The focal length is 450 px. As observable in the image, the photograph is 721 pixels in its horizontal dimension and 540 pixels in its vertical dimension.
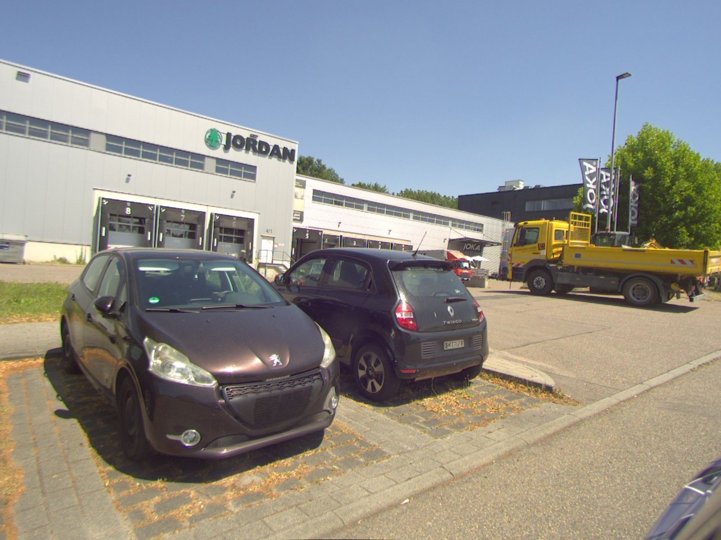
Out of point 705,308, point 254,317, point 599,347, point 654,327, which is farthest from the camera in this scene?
point 705,308

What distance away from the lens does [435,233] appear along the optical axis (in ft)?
189

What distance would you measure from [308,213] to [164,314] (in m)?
42.2

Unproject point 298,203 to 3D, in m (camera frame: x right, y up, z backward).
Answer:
(-6.21, 6.33, -43.88)

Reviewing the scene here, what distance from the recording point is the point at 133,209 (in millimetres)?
29076

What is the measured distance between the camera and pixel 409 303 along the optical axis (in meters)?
4.69

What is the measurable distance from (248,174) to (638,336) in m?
37.9

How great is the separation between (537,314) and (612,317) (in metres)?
1.85

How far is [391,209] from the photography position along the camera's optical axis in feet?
173

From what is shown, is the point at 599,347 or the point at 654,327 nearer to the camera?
the point at 599,347

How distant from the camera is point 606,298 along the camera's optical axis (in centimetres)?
1604

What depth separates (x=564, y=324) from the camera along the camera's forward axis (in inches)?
397

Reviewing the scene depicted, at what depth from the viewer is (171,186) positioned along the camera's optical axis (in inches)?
1228

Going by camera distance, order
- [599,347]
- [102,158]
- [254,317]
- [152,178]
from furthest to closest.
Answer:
[152,178] → [102,158] → [599,347] → [254,317]

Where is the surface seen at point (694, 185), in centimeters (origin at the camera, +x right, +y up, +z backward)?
(2221, 547, -3089)

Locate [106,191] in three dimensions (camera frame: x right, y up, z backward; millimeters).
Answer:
(-16681, 4922, -28470)

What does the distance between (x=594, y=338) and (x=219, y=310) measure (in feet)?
24.9

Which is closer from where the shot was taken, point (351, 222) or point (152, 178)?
point (152, 178)

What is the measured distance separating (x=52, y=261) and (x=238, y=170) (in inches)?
693

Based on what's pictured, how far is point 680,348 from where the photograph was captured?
26.2 feet

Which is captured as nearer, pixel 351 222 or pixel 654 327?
pixel 654 327

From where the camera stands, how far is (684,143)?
31.5m

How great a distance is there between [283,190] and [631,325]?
99.8 ft
